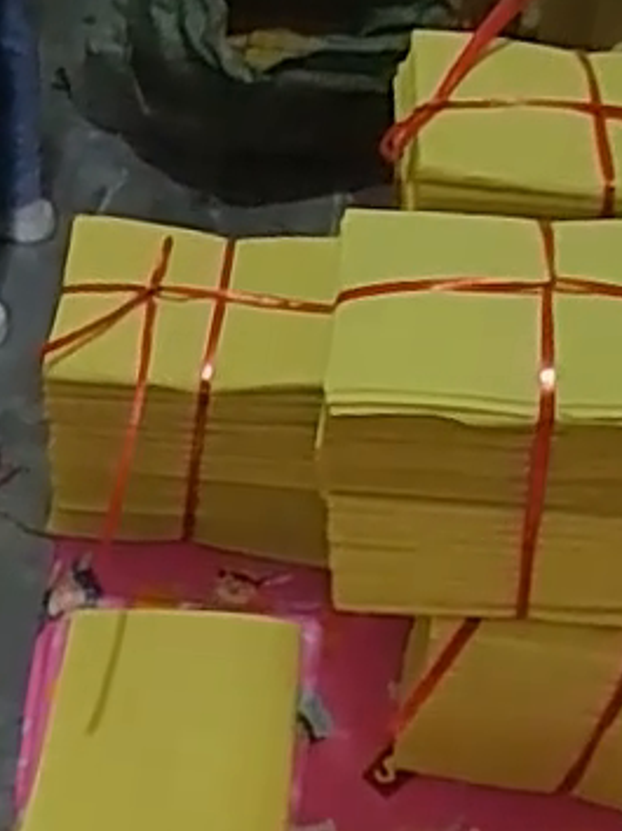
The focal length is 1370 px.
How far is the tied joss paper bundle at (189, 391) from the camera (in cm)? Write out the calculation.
Opposite edges: (189, 228), (189, 541)
Real size ≈ 16.8 cm
Size in the image = 541 - 228 = 313 px
Distance = focal length * real size / size in the image = 1370 * 16.8 / 313 = 73.5 cm
